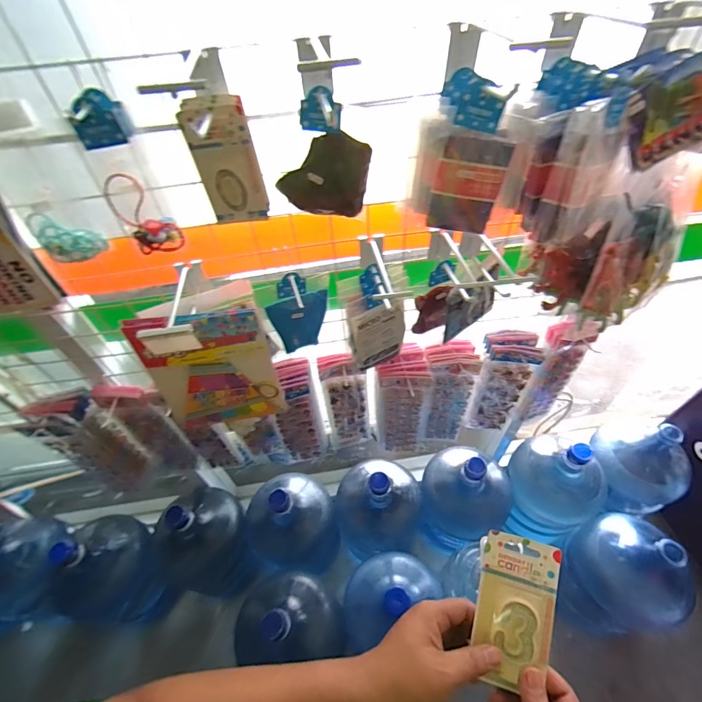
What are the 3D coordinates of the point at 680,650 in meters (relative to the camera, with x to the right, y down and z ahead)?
(0.986, 0.897, 1.107)

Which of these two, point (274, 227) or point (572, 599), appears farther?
point (572, 599)

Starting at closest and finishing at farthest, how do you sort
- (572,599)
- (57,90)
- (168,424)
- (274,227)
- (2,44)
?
1. (2,44)
2. (57,90)
3. (274,227)
4. (168,424)
5. (572,599)

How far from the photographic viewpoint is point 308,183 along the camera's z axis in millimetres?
483

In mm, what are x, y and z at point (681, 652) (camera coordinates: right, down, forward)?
(987, 900, 1104)

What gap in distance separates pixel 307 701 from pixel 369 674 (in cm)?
5.7

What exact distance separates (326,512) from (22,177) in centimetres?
101.0

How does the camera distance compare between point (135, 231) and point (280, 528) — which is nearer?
point (135, 231)

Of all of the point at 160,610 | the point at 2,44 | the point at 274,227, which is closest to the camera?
the point at 2,44

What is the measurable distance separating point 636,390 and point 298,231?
1.599 m

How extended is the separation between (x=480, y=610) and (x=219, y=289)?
53.4 cm

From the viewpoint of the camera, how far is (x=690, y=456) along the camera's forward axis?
1136mm

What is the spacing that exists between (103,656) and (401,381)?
4.740 ft

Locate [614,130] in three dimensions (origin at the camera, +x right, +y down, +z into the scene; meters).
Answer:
(0.270, -0.225, 0.379)

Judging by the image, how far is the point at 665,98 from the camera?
0.397 metres

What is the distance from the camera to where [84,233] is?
1.633 feet

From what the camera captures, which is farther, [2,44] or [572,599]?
[572,599]

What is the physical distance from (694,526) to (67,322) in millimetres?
1743

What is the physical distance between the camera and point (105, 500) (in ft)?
4.986

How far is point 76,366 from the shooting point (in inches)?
28.27

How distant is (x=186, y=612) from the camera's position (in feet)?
4.171

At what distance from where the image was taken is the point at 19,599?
1.041 metres

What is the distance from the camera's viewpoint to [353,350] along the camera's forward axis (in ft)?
2.106
